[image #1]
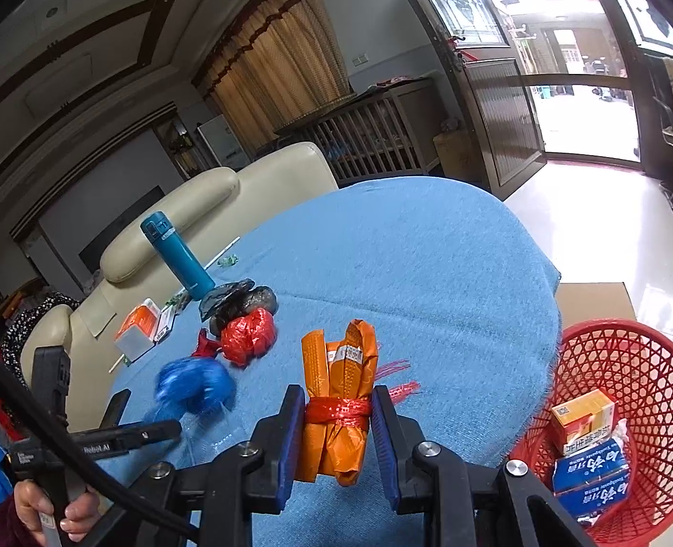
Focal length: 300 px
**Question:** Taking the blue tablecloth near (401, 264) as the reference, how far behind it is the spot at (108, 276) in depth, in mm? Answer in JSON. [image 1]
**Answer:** {"answer_mm": 312}

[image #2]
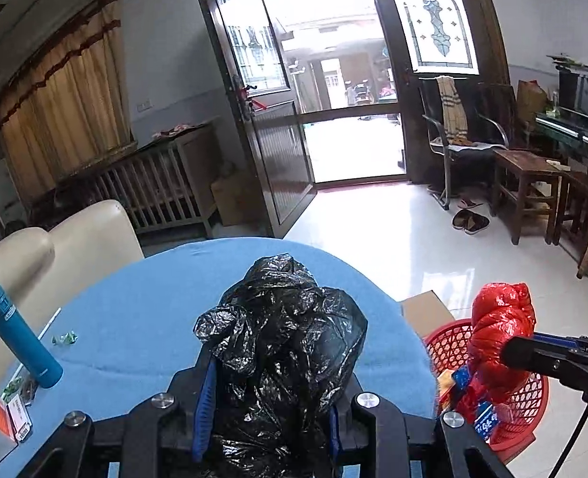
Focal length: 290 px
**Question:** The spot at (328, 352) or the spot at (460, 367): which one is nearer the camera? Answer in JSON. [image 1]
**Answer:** {"answer": "spot at (328, 352)"}

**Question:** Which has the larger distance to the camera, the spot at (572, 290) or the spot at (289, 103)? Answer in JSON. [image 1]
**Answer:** {"answer": "spot at (289, 103)"}

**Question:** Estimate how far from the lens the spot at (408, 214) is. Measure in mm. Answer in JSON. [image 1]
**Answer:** {"answer_mm": 496}

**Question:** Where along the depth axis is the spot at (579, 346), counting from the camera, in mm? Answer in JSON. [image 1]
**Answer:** {"answer_mm": 238}

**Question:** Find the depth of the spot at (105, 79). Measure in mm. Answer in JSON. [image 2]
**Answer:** {"answer_mm": 2169}

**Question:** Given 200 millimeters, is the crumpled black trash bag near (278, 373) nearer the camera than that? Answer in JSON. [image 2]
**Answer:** {"answer": true}

